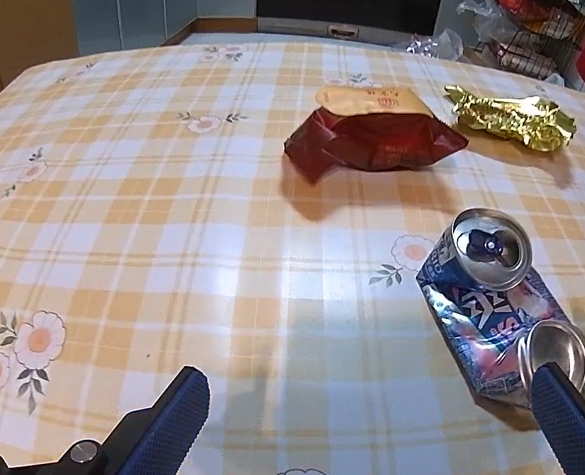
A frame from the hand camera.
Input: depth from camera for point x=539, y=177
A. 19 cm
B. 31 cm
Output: B.
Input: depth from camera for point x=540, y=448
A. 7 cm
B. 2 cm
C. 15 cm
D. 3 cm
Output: C.
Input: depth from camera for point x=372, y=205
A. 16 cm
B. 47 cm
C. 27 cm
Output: C.
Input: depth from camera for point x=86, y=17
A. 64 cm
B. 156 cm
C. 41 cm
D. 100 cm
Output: D.
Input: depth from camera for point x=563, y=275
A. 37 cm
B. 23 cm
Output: B.
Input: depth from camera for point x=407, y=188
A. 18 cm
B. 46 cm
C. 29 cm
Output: C.
